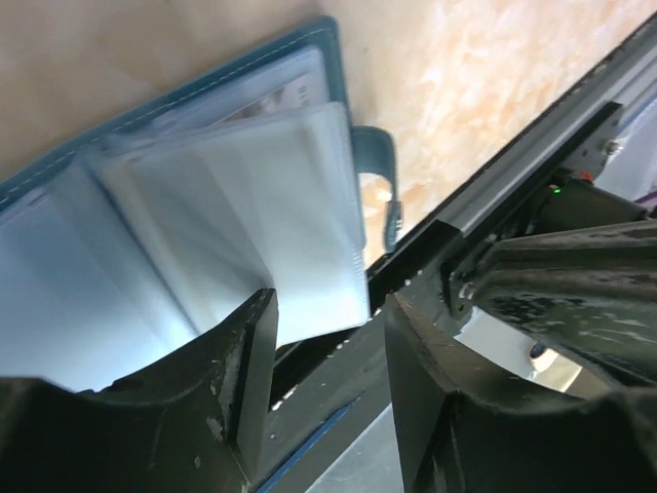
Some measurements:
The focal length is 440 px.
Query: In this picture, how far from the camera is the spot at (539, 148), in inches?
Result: 11.5 inches
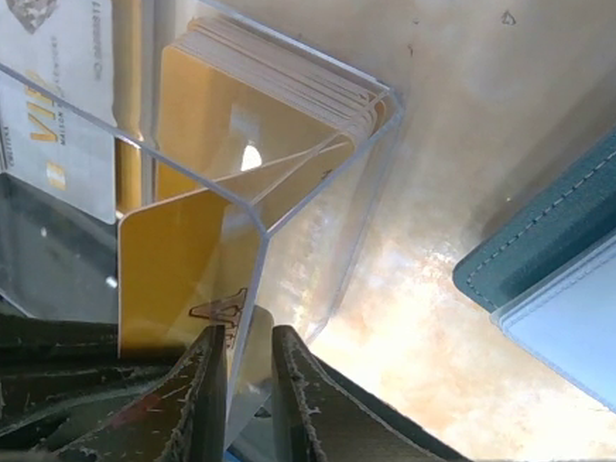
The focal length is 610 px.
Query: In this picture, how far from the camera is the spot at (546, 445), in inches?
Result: 7.3 inches
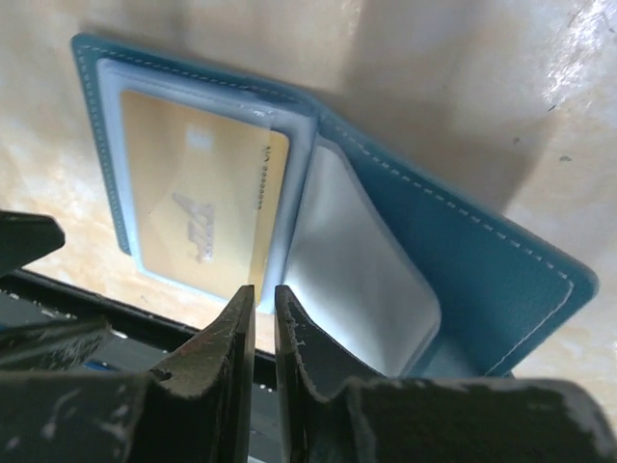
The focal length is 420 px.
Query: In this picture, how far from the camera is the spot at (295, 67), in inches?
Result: 4.5 inches
